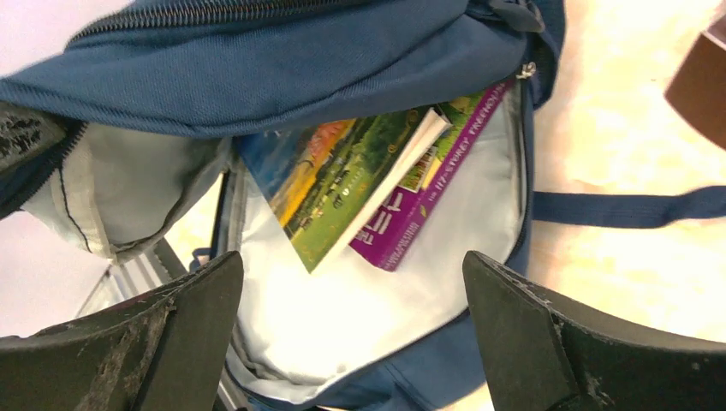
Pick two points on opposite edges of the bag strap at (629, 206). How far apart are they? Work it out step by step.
True size: about 2.3 cm
Opposite edges: (629, 195), (630, 228)
Size in the image = sqrt((630 - 629)^2 + (228 - 195)^2) = 33 px
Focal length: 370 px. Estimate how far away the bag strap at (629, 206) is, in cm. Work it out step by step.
Distance = focal length * true size / size in the image = 370 * 2.3 / 33 = 25.8 cm
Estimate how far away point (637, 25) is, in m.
0.292
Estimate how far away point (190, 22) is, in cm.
11.6
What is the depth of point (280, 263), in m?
0.372
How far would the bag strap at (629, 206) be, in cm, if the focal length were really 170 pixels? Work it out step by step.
Distance = focal length * true size / size in the image = 170 * 2.3 / 33 = 11.8 cm
